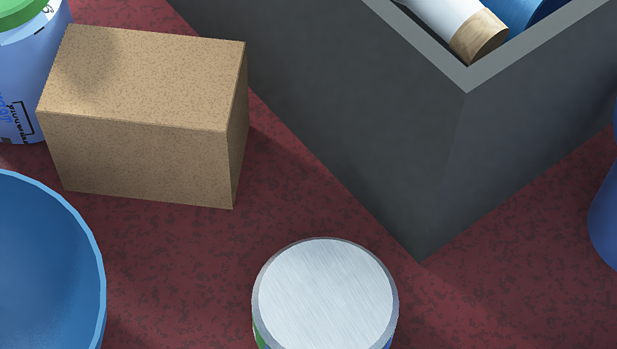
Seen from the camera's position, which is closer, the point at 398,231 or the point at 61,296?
the point at 61,296

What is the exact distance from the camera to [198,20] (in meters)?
0.64

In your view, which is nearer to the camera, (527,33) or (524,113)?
(527,33)

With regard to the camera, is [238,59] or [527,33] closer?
[527,33]

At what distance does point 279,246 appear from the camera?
55.7 centimetres

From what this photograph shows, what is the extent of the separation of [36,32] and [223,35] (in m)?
0.14

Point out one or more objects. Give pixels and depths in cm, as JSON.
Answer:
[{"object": "can", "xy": [324, 298], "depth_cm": 49.8}]

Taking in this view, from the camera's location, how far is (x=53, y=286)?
1.703ft

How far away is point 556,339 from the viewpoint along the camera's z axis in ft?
1.73

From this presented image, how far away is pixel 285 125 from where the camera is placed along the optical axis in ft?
2.00

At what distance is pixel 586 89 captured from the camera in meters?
0.53

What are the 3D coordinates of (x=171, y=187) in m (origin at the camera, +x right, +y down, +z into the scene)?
(-0.087, 0.009, 0.557)

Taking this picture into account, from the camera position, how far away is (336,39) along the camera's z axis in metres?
0.49

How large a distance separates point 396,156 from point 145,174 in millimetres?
160

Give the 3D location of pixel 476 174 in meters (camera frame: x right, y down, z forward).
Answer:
(0.097, 0.000, 0.504)

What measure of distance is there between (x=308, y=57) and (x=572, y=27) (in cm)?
15.8

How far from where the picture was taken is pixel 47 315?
20.37 inches

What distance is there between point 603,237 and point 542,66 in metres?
0.15
